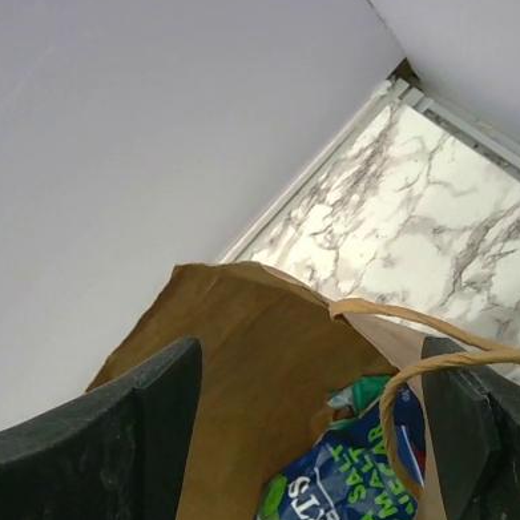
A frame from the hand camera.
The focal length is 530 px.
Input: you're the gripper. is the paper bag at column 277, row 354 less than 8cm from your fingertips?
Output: nope
